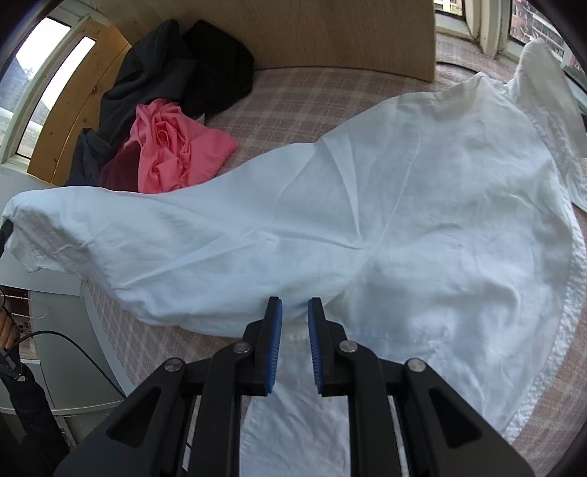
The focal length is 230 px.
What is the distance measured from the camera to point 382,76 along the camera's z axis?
157 millimetres

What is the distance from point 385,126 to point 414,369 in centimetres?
16.6

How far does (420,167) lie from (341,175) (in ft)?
0.192

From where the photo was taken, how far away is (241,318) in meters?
0.128

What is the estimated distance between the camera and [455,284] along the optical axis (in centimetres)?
11.6

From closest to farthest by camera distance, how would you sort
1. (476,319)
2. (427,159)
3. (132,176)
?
(476,319) → (427,159) → (132,176)

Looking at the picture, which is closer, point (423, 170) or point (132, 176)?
point (423, 170)

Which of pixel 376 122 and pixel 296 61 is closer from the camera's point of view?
pixel 376 122

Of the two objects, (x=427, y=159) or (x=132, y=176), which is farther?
(x=132, y=176)

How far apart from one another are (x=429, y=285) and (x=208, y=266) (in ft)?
0.451

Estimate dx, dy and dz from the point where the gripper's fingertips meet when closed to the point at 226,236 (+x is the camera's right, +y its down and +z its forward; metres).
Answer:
(-0.043, -0.042, 0.006)

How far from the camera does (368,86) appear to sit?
0.530 ft

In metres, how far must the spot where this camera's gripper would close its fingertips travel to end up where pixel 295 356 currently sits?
0.052

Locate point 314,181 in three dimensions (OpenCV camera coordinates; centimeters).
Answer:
(1.4, -4.7, 15.9)

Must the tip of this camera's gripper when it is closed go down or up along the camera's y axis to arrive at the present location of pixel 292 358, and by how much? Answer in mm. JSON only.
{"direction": "down", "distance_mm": 47}

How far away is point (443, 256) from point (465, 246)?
17 millimetres

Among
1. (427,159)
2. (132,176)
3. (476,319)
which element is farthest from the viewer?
(132,176)

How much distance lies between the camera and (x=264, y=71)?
22.6 cm

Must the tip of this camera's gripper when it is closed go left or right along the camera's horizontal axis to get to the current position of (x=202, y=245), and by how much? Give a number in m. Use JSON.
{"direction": "left", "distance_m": 0.059}

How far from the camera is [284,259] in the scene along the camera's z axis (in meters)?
0.129

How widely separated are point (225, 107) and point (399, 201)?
0.780 ft

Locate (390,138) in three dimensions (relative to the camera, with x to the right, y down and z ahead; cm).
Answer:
(7.3, -8.1, 14.8)

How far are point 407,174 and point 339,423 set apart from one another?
0.190 metres

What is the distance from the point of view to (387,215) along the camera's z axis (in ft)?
0.465

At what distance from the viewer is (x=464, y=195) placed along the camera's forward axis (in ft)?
0.392

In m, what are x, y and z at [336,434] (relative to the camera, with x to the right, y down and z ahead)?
(0.032, 0.146, 0.128)

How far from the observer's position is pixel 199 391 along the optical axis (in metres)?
0.064
